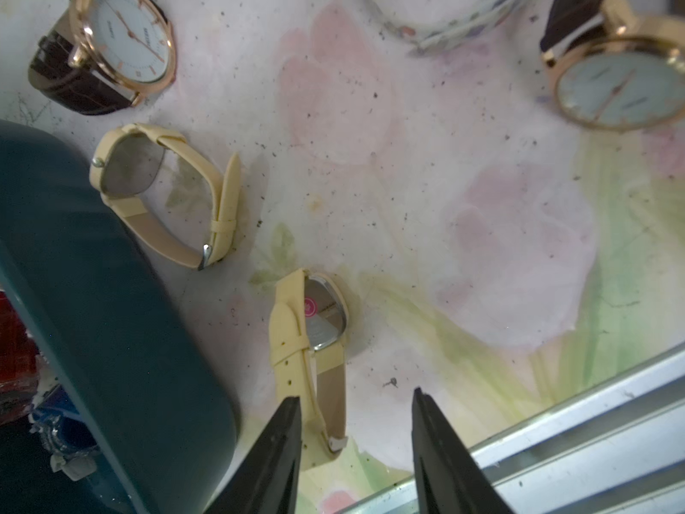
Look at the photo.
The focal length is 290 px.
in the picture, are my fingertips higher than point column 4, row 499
yes
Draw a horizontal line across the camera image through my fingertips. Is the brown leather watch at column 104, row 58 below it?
no
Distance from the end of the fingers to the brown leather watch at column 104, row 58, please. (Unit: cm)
roughly 16.8 cm
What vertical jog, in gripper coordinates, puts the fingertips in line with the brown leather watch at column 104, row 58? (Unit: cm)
up by 10.1 cm
